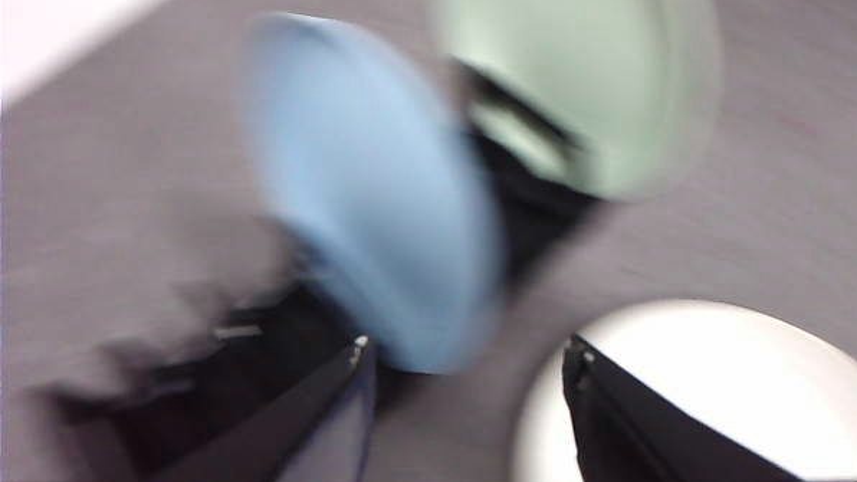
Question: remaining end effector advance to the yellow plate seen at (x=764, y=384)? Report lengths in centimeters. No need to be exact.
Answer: 21

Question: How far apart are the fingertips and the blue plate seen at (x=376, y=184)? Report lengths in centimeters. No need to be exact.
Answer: 29

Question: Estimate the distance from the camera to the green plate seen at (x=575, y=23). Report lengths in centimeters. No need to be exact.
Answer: 42

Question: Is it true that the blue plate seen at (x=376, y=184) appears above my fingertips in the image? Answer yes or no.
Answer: Yes

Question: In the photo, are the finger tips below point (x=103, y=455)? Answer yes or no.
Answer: No

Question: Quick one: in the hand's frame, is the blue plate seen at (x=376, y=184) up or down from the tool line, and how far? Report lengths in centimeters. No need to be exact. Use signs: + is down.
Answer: 5

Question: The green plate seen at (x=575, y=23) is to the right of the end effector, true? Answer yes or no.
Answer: Yes

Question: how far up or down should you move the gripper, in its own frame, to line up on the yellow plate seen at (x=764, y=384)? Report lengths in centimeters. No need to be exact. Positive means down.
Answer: 14

